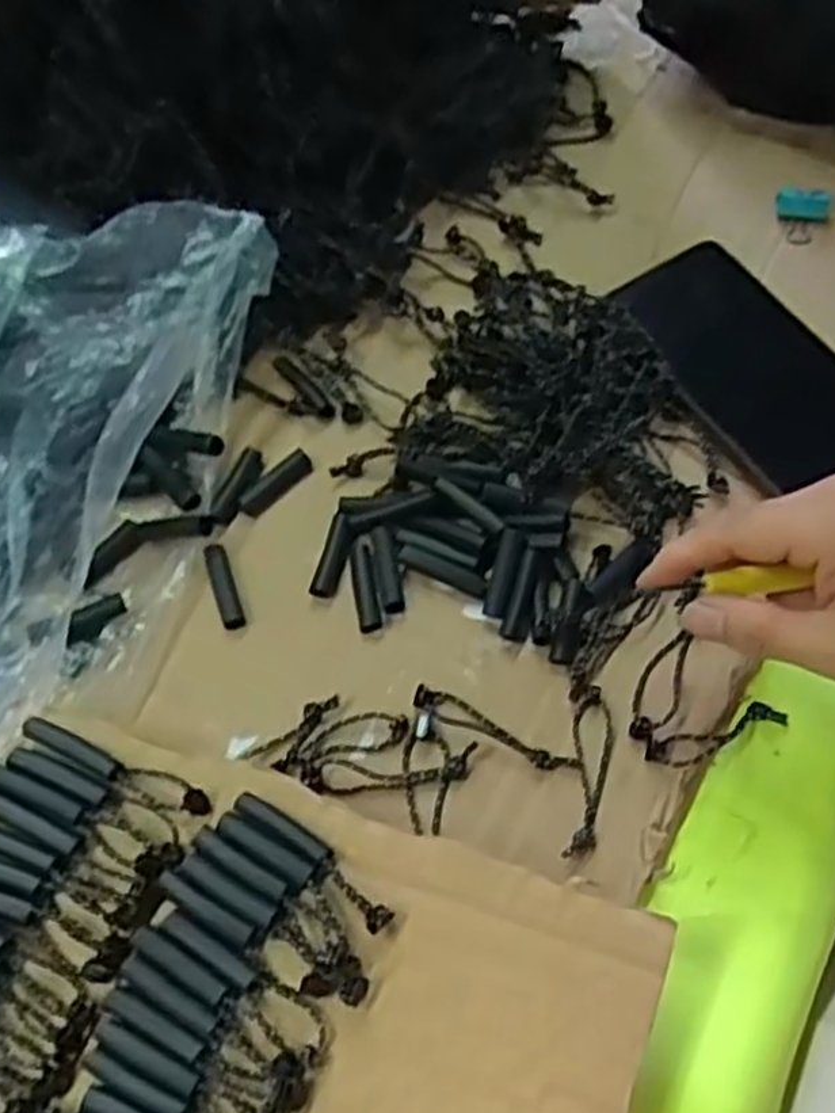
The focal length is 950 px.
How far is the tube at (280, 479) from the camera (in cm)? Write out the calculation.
Edges: (240, 512), (308, 456)
Real size ≈ 3.9 cm
Apparent size = √((308 − 240)² + (512 − 456)²) = 88 px
Depth = focal length × real size ÷ apparent size = 950 × 3.9 ÷ 88 = 42.1 cm
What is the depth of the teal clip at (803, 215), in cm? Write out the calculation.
Edges: (774, 207), (834, 207)
Real size ≈ 3.0 cm
Apparent size = 834 − 774 = 60 px
Depth = focal length × real size ÷ apparent size = 950 × 3.0 ÷ 60 = 47.5 cm
